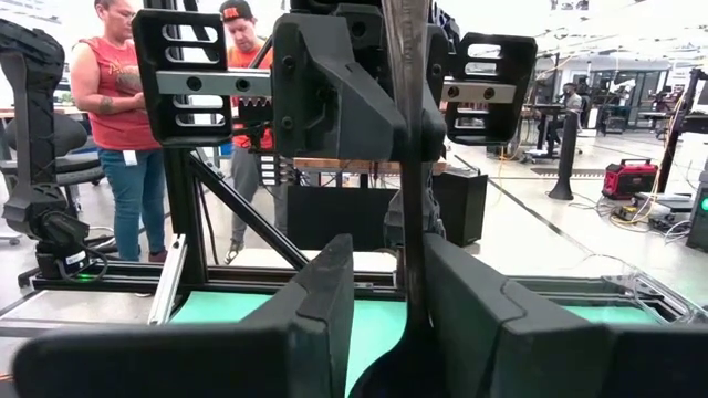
Between the slim black spoon at (408, 166) and the spot at (582, 98), the distance is 17.2 feet.
Comparing how far the slim black spoon at (408, 166) and the spot at (586, 54) are from the camera, the farther is the spot at (586, 54).
From where the picture was taken, the spot at (648, 196) is about 11.1 feet away.
The distance from the camera to the spot at (582, 98) is 14.3 feet.
